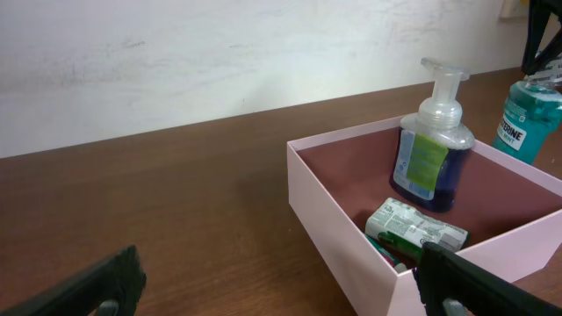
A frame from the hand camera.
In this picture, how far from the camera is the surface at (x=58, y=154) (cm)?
52.7
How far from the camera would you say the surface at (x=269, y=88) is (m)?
0.630
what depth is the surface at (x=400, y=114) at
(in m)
0.602
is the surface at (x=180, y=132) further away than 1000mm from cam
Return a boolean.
false
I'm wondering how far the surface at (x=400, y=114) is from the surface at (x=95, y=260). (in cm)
58.1
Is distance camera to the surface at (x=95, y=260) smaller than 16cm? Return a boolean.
false
